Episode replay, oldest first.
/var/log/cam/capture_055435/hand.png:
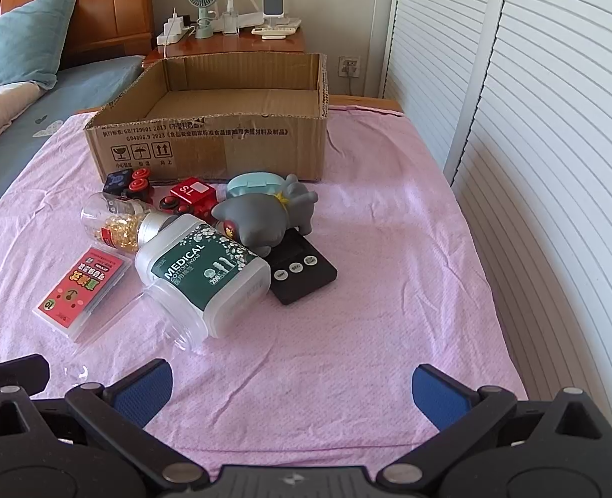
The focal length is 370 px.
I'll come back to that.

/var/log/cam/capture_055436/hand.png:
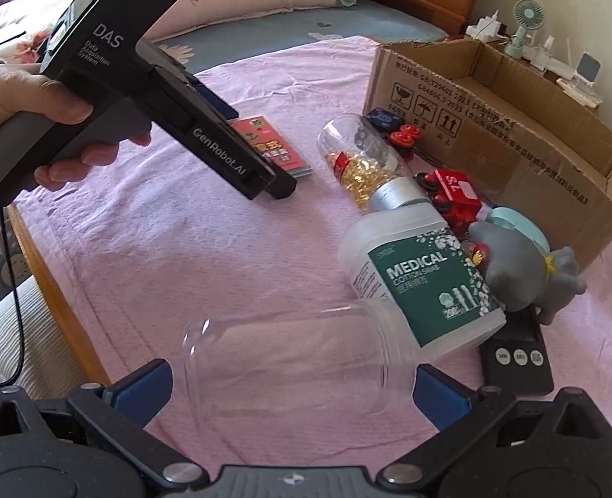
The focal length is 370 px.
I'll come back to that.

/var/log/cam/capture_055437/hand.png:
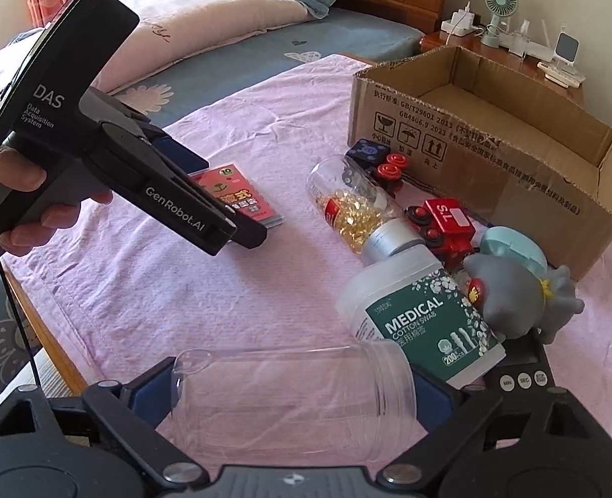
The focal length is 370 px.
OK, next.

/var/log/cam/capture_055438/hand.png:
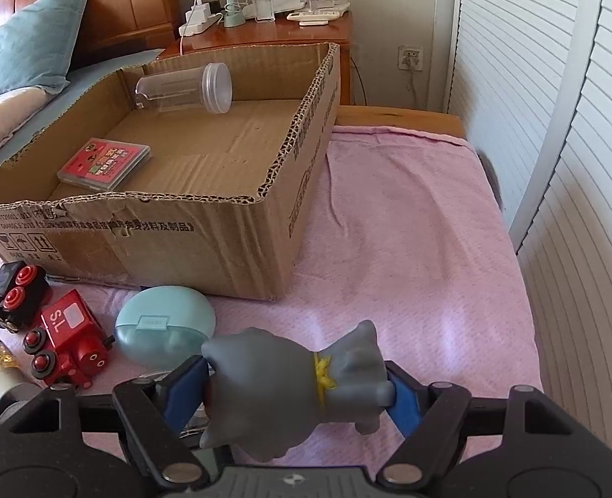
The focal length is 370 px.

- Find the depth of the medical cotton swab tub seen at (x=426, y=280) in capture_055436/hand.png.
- 17.6 cm
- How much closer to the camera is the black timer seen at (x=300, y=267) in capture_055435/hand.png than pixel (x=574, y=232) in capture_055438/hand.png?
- 9.5 cm
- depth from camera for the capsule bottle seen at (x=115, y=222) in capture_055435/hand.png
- 28.6 cm
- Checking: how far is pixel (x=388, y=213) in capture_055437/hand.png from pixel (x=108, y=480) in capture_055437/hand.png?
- 21.7 cm
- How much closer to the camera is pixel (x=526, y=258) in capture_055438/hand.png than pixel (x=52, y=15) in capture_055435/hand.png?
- 27.3 cm
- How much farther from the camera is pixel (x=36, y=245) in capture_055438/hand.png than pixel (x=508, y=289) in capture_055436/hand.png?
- 3.0 cm
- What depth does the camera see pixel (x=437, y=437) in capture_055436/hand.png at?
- 6.5 cm
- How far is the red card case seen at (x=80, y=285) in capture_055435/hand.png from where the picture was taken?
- 27.1 cm
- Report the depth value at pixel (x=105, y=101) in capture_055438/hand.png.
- 34.7 cm
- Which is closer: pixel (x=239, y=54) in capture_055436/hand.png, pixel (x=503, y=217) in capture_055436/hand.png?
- pixel (x=503, y=217) in capture_055436/hand.png
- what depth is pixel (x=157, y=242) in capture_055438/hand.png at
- 18.3 cm
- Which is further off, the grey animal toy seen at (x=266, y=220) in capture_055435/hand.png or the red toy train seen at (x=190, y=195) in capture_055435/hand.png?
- the red toy train
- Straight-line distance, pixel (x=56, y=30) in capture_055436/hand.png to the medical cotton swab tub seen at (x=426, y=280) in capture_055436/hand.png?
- 23.1 cm
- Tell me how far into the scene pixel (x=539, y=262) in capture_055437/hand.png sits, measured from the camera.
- 24.1 cm
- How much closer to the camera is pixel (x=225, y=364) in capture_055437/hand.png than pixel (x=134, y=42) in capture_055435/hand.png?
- 89.2 cm
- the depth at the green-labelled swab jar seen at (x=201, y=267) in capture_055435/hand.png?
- 24.8 cm
